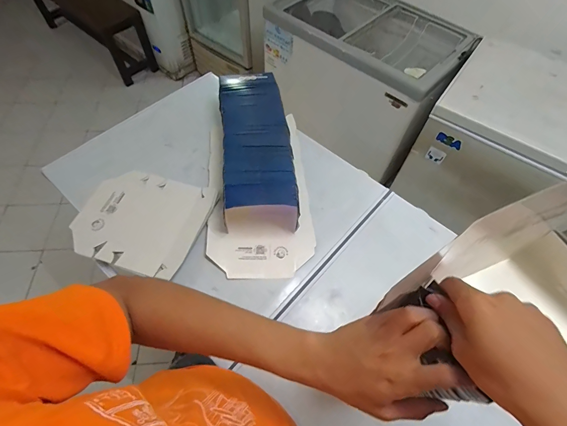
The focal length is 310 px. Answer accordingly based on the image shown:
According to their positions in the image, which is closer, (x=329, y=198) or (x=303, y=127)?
(x=329, y=198)

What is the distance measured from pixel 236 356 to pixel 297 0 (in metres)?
1.777

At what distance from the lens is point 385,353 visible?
315mm

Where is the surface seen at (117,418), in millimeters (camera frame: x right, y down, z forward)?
(-130, 160, 243)

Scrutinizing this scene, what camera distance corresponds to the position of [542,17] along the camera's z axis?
4.422 ft

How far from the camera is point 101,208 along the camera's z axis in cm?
85.1

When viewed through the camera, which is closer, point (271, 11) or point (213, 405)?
point (213, 405)

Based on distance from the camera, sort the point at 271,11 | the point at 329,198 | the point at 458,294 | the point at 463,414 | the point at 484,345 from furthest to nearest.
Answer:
the point at 271,11
the point at 329,198
the point at 463,414
the point at 458,294
the point at 484,345

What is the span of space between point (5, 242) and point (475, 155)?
2232 mm

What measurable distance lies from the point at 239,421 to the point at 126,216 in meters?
0.664

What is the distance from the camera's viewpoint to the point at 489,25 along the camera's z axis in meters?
1.449

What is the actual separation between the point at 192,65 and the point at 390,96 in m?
1.734

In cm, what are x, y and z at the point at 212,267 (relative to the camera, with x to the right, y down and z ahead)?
(-18.1, 13.8, 79.1)

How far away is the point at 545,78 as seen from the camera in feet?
4.338

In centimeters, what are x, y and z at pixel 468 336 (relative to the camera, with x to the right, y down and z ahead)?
(15.7, 10.4, 26.4)

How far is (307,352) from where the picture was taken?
0.347 meters

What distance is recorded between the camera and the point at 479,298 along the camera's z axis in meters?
0.276

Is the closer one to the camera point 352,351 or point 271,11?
point 352,351

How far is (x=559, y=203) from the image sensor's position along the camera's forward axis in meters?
0.292

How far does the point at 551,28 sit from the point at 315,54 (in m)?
1.034

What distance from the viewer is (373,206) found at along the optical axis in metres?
0.915

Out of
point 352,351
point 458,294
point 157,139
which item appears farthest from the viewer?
point 157,139

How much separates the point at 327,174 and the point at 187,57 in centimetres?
198.4
